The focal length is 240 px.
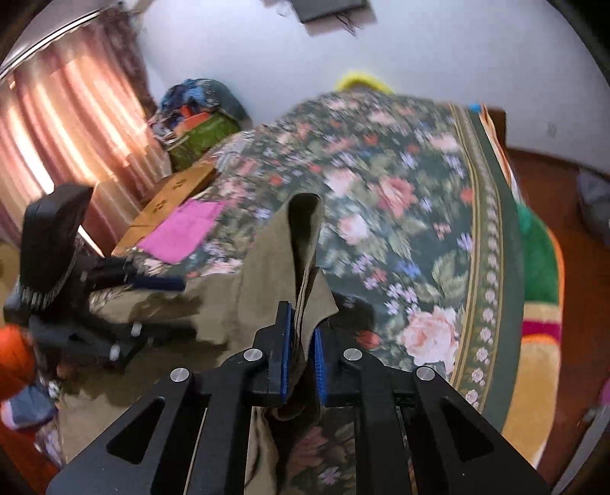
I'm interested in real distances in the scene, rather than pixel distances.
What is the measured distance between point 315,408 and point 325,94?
75.2 centimetres

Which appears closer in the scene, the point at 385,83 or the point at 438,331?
the point at 438,331

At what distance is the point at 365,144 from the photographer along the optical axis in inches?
14.01

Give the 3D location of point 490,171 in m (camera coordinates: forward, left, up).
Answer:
(0.216, -0.248, 0.105)

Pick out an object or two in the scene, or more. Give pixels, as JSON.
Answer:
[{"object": "pants", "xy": [305, 244]}]

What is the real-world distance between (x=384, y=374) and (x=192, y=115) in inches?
73.09

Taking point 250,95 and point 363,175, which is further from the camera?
point 250,95

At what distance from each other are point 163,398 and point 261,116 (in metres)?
1.834

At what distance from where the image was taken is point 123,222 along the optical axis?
137.8cm

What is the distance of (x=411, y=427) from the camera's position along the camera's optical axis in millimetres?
52

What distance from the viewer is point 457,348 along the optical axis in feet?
0.491

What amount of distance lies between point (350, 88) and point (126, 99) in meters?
1.775

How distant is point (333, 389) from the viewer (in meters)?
0.065

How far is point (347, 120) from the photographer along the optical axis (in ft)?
1.576

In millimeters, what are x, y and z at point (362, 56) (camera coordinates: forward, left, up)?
(928, -357, 1092)

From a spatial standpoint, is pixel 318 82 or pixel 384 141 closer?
pixel 384 141

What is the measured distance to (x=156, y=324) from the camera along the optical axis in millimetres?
145

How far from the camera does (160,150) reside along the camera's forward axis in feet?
5.068
